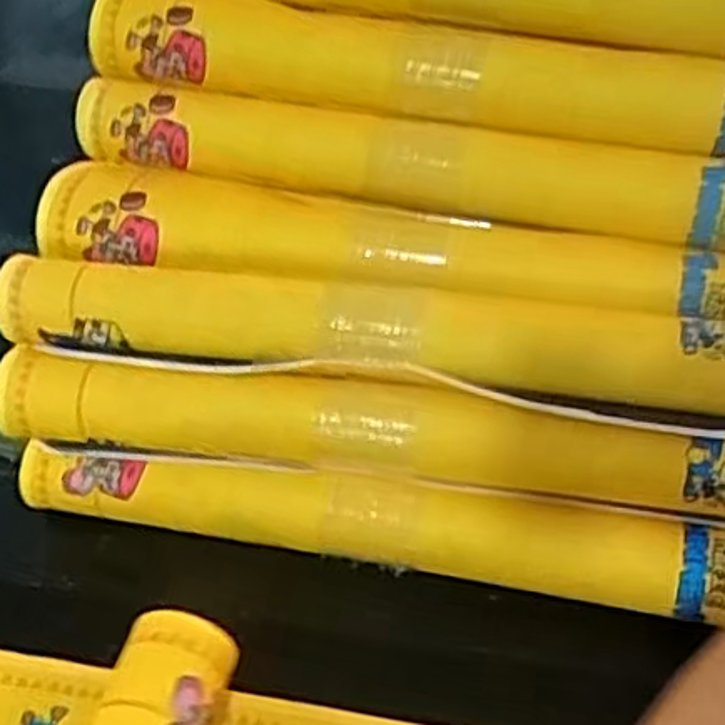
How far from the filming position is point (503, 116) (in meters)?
0.660

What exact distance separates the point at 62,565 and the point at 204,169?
0.296 metres

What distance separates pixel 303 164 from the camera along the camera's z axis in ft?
2.291

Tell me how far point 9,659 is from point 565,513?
35.1cm

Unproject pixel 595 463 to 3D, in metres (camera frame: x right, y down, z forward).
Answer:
(0.140, 0.061, 0.578)

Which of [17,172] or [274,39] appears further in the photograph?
[17,172]

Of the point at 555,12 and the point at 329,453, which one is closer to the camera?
the point at 329,453

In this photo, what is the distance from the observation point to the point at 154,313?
2.065 feet

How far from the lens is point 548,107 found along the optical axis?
656 millimetres

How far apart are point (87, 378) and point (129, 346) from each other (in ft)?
0.108

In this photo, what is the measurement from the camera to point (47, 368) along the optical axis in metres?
0.630

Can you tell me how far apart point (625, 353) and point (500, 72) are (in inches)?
8.65

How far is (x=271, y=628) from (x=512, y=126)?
1.208 ft

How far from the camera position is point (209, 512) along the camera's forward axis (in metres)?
0.640

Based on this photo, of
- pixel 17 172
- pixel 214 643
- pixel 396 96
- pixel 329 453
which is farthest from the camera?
pixel 17 172

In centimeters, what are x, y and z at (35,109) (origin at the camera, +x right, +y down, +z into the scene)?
(-37.4, -29.0, 113.3)

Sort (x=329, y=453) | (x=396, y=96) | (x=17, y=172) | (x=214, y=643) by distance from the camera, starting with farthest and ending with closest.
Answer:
1. (x=17, y=172)
2. (x=396, y=96)
3. (x=329, y=453)
4. (x=214, y=643)

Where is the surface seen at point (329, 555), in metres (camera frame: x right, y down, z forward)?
(-0.021, 0.125, 0.632)

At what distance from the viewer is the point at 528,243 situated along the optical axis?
0.644 meters

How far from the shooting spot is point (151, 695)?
1.672 ft

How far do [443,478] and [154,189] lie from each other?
0.938ft

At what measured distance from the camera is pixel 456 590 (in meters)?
0.617

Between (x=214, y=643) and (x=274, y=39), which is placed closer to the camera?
(x=214, y=643)
